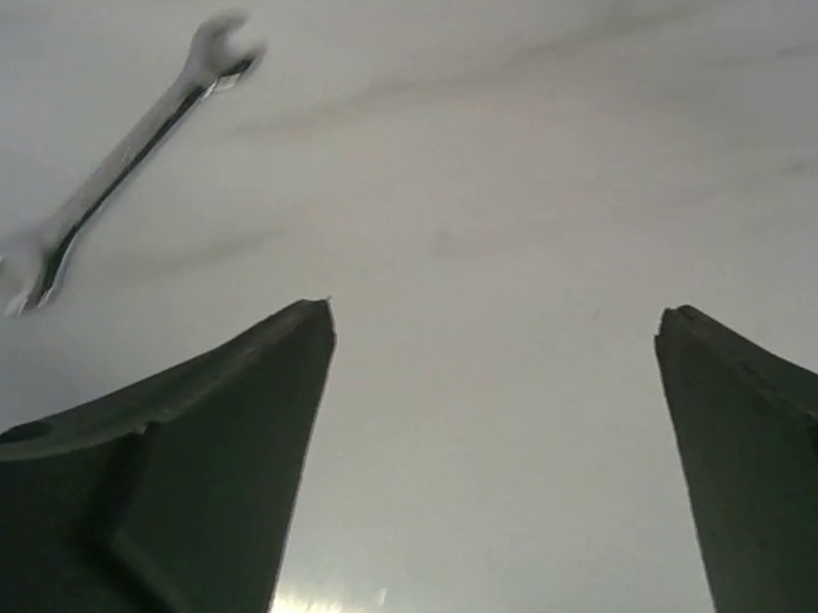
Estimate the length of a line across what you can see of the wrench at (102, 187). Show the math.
True size ~ 14.1 cm
Endpoints: (17, 279), (232, 48)
Apparent size = sqrt((232 - 17)**2 + (279 - 48)**2) = 316 px
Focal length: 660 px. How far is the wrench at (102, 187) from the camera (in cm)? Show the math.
Depth = focal length * true size / apparent size = 660 * 14.1 / 316 = 29.4 cm
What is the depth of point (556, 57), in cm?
29.7
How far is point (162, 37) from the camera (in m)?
0.295
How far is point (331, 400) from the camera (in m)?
0.290
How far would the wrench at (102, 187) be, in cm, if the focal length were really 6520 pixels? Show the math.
Depth = focal length * true size / apparent size = 6520 * 14.1 / 316 = 290.9 cm
